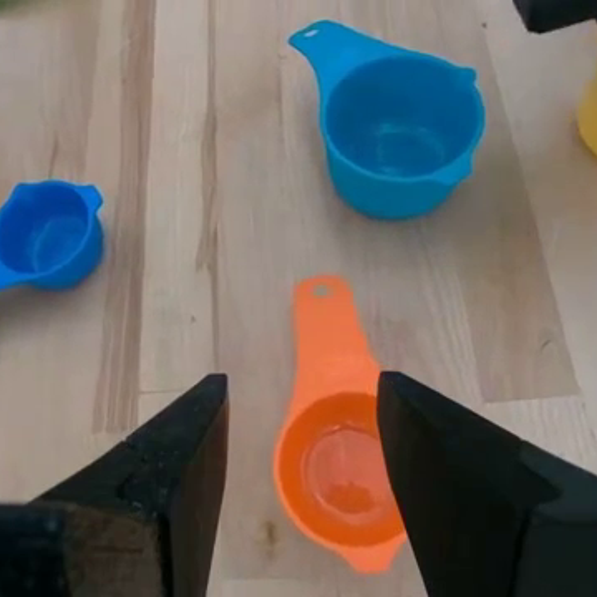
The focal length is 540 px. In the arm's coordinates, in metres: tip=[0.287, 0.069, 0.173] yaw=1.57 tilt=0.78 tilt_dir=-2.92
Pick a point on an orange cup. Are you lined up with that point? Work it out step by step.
Orange cup: pixel (330, 471)
Going straight down, the gripper lands at: (343, 470)
Gap right in the image ≈ -0.006 m
Gap up in the image ≈ 0.000 m
Image right, in the arm's axes = (cos(yaw), sin(yaw)) = (cos(1.57), sin(1.57)) = (0.001, 1.000)
Image up, in the arm's axes = (-sin(yaw), cos(yaw)) = (-1.000, 0.001)
Move = gap right × image right + gap up × image up = -0.006 × (0.001, 1.000) + 0.000 × (-1.000, 0.001) = (0.000, -0.006) m
New position = tip + move = (0.287, 0.069) + (0.000, -0.006) = (0.287, 0.063) m
Distance to move = √(0.000² + (-0.006)²) = 0.006 m
Lined up (within 0.02 m)? 0.006 < 0.02, so yes
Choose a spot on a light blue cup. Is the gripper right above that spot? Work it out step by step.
Light blue cup: pixel (403, 116)
Going straight down, the gripper lands at: (343, 470)
Gap right in the image ≈ 0.050 m
Gap up in the image ≈ 0.201 m
Image right, in the arm's axes = (cos(yaw), sin(yaw)) = (cos(1.57), sin(1.57)) = (0.001, 1.000)
Image up, in the arm's axes = (-sin(yaw), cos(yaw)) = (-1.000, 0.001)
Move = gap right × image right + gap up × image up = 0.050 × (0.001, 1.000) + 0.201 × (-1.000, 0.001) = (-0.201, 0.050) m
New position = tip + move = (0.287, 0.069) + (-0.201, 0.050) = (0.086, 0.119) m
Distance to move = √((-0.201)² + 0.050²) = 0.207 m
Lined up (within 0.02 m)? 0.207 ≥ 0.02, so no
